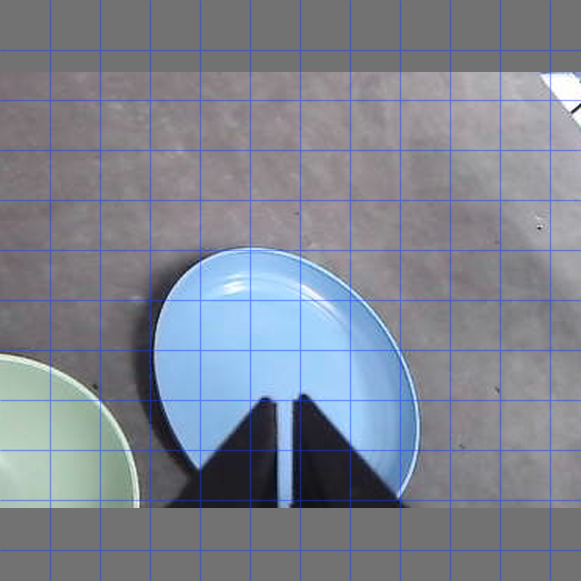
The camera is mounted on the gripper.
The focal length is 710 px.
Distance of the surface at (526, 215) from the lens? 80.3 cm, roughly.
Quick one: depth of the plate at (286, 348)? It's about 50.8 cm away.
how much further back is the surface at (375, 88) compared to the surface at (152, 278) Close to 29.5 cm.
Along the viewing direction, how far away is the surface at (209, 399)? Looks like 45.3 cm.
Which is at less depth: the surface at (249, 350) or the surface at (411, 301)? The surface at (249, 350).
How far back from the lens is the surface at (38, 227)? The surface at (38, 227) sits about 46.0 cm away.
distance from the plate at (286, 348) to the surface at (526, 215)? Just about 42.0 cm.
